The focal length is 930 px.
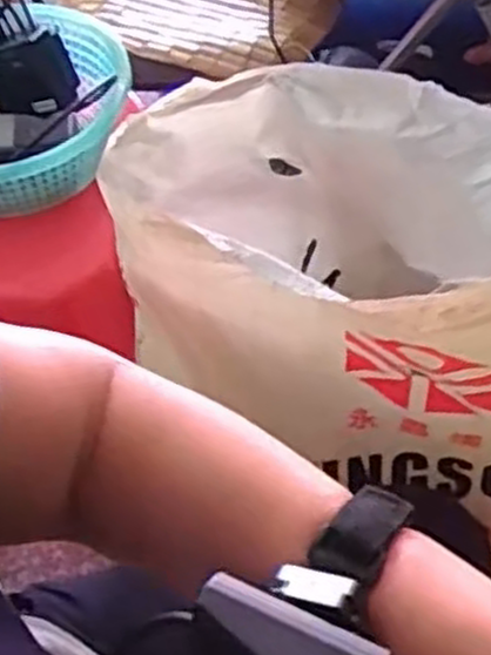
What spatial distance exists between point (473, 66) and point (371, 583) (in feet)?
4.578

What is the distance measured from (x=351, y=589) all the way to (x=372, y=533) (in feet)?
0.078

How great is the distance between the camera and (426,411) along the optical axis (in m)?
0.727

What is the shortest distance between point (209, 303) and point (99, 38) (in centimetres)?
38.3

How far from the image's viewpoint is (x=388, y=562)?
1.133ft

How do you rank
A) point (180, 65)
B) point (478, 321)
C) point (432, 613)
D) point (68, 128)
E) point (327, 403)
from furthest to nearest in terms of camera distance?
point (180, 65), point (68, 128), point (327, 403), point (478, 321), point (432, 613)

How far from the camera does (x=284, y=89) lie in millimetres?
852

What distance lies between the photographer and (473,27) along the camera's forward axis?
1471 mm

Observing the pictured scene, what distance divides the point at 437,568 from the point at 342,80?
1.844 feet

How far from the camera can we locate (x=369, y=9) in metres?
1.516

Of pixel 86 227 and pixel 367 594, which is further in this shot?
pixel 86 227

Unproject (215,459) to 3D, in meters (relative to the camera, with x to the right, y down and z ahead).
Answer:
(-0.013, 0.056, 0.396)

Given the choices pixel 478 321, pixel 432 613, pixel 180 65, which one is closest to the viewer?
pixel 432 613

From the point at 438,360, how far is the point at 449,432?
0.377ft

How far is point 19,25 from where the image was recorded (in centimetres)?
94.4

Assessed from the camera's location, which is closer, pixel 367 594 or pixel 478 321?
pixel 367 594

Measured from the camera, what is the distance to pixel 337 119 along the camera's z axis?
81.5cm

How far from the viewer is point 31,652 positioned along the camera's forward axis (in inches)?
11.70

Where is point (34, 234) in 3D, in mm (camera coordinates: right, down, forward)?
(-204, -90, 899)

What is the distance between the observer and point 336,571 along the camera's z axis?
342mm

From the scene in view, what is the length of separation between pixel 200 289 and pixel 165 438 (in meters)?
0.299

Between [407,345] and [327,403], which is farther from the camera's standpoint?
[327,403]

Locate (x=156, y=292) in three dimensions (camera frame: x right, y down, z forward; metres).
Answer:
(-0.067, -0.026, 0.708)
